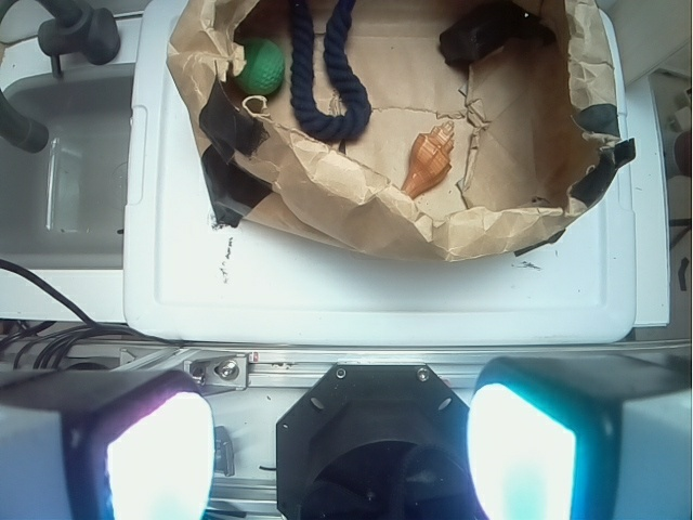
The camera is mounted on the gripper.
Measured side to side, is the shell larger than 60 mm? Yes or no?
no

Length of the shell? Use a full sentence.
Along its longest axis, the shell measures 52 mm.

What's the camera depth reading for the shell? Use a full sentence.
The shell is at a depth of 264 mm.

